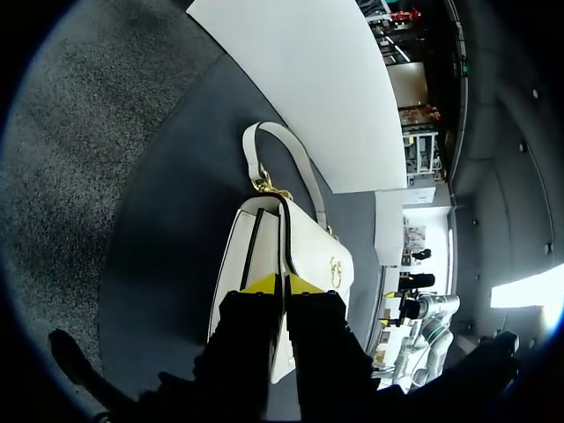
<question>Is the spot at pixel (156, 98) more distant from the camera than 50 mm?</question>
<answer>yes</answer>
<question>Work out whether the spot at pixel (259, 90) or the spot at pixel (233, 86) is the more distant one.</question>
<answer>The spot at pixel (259, 90) is the farther one.</answer>
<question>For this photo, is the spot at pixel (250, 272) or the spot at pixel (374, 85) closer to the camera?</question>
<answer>Should be the spot at pixel (250, 272).</answer>
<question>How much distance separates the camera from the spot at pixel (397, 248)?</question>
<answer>Approximately 733 mm.</answer>
